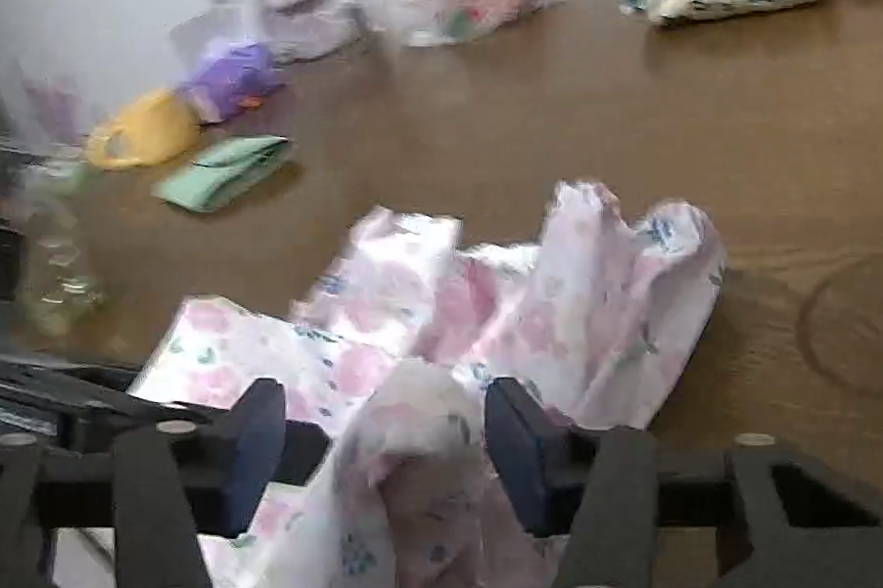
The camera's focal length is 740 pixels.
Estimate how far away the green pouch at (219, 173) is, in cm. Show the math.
True size ≈ 11.4 cm
Edges: (175, 205), (273, 136)
Size in the image = √((273 − 175)² + (205 − 136)²) = 120 px
Distance = focal length × true size / size in the image = 740 × 11.4 / 120 = 70.3 cm
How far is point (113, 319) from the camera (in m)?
0.527
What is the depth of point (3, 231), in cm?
28.5
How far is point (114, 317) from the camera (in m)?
0.532
